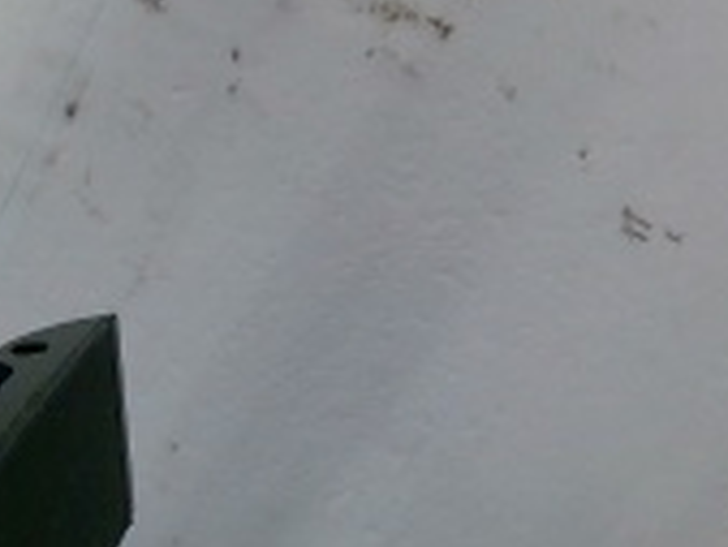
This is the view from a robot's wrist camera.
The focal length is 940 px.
In camera coordinates, the point at [669, 441] has a depth of 22.7cm.
The vector from the point at [669, 441] to the point at [15, 307] has a length of 16.5cm.
The estimated depth of the point at [161, 540] from the camera is 23.1cm.
Measured from the camera, the point at [493, 355] is 22.7cm away.
